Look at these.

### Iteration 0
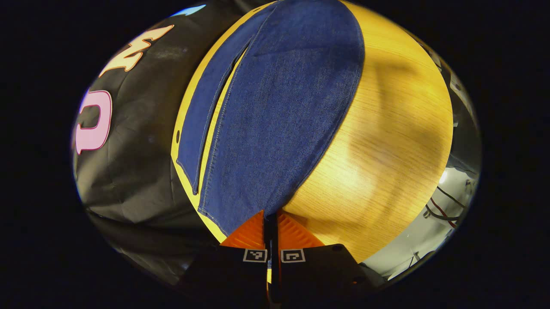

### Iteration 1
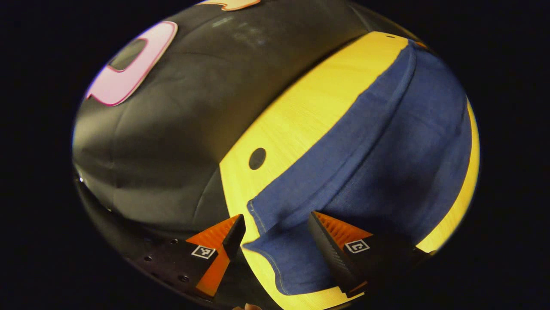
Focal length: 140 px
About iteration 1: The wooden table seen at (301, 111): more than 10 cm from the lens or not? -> Yes.
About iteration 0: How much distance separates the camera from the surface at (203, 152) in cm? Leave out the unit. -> 25.1
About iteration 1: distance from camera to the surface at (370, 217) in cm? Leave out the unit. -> 10.7
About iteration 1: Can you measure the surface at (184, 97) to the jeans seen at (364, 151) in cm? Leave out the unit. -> 35.7
